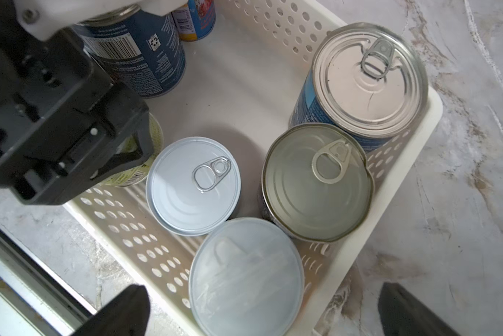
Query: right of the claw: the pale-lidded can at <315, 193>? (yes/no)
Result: yes
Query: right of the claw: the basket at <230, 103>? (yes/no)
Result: no
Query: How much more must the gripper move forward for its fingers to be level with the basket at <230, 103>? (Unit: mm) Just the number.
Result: 215
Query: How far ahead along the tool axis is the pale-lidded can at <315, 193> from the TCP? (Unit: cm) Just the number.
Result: 7.0
